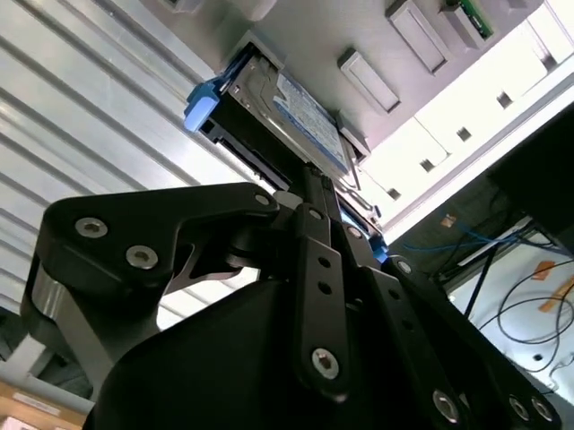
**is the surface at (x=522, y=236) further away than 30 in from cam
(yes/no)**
Yes

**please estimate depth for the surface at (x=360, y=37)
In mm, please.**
About 263 mm

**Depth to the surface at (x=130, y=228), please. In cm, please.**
About 8.0 cm

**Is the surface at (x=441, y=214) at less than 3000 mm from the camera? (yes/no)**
Yes

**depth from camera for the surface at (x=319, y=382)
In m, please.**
About 0.061 m

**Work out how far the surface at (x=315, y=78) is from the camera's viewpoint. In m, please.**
About 0.279 m

